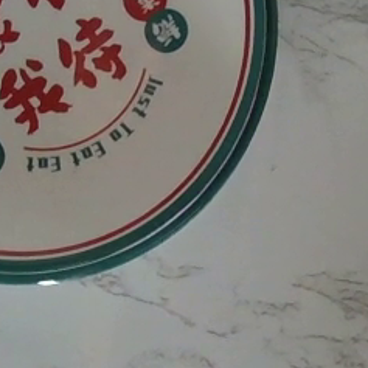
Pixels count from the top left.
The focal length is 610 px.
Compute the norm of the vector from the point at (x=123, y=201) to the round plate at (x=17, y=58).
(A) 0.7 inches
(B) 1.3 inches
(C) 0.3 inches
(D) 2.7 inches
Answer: D
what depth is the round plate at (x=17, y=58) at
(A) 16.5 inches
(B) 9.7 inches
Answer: B
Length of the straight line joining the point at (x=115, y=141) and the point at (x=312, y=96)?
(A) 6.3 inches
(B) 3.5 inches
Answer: B
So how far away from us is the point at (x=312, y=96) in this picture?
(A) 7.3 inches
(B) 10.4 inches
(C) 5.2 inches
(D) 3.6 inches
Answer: B
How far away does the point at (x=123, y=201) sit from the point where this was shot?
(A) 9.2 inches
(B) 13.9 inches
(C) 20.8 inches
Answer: A
